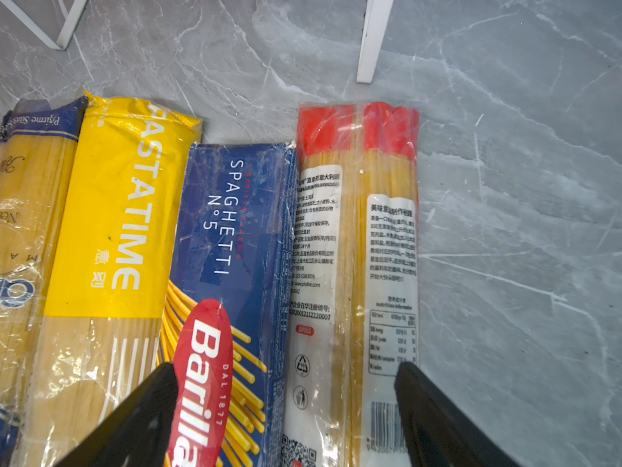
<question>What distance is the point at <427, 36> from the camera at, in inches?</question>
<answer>approximately 8.9 inches</answer>
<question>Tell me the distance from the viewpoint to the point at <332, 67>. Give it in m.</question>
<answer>approximately 0.220 metres</answer>
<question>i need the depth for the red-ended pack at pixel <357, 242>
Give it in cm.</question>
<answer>approximately 15.7 centimetres</answer>
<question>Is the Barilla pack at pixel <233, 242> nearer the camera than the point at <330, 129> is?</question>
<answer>yes</answer>
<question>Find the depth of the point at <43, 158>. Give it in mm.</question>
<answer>approximately 167 millimetres</answer>
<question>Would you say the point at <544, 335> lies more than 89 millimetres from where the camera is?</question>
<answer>yes</answer>
